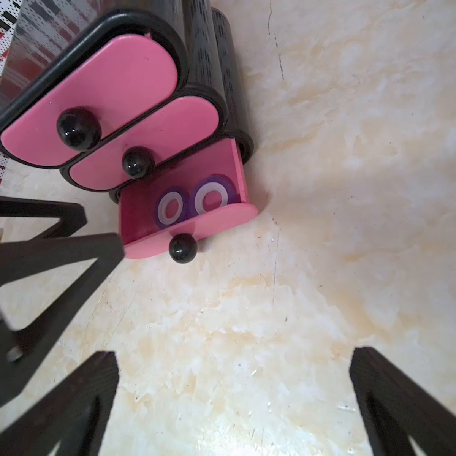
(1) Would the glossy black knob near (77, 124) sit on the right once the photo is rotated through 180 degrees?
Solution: yes
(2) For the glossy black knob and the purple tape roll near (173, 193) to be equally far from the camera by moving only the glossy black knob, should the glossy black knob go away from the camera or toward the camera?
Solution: away from the camera
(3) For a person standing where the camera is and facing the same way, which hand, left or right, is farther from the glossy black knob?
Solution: right
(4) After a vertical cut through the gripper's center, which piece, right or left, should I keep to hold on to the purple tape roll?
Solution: left
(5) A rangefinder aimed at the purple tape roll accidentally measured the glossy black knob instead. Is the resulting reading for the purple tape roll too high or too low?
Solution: too low
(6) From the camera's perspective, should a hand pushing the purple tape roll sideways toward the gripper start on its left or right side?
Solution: left
